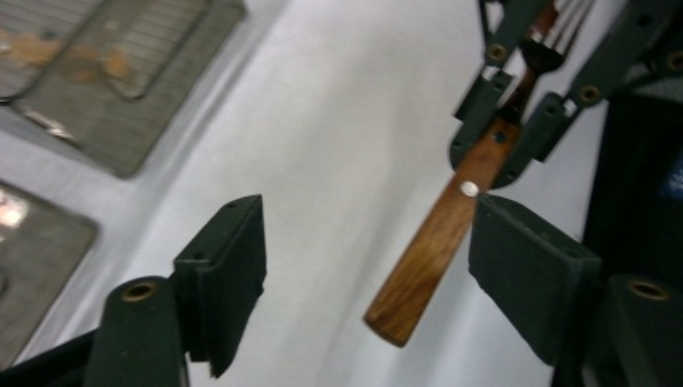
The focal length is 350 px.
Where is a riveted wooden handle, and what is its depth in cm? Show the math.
Position in the image: (401, 300)
Edge pixels: (427, 219), (462, 239)
Span in the image = sqrt((462 - 427)^2 + (239 - 219)^2) = 40 px
Actual span: about 1.2 cm
Depth = focal length * actual span / span in the image = 350 * 1.2 / 40 = 10.5 cm
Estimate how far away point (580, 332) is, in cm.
6.5
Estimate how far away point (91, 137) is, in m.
0.171
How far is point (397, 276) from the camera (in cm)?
10.3
